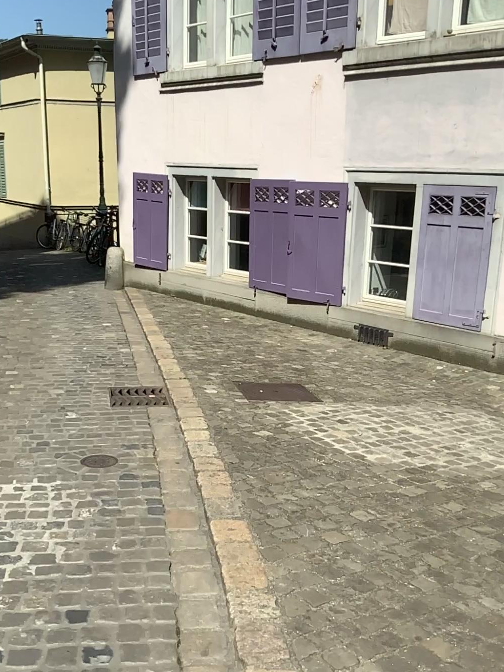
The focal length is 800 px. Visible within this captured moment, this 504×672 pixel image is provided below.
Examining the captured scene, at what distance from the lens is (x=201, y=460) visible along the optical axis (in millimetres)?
3986

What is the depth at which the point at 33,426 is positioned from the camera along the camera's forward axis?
15.0 ft

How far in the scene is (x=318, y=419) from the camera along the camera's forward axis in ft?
15.8

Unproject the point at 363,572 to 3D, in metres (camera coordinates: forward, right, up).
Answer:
(2.82, 0.39, -0.84)

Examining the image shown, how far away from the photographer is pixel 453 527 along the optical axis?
131 inches

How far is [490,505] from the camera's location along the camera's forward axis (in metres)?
3.62

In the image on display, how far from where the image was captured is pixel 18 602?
8.28ft

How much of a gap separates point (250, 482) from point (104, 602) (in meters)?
1.21

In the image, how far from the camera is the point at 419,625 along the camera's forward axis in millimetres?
2507

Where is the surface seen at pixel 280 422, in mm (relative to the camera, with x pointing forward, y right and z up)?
(4704, 169, -510)

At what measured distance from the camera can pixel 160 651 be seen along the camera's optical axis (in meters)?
2.30

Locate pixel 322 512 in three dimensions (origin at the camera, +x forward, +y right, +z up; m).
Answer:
(3.33, 0.29, -0.74)

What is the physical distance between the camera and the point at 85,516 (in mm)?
3247
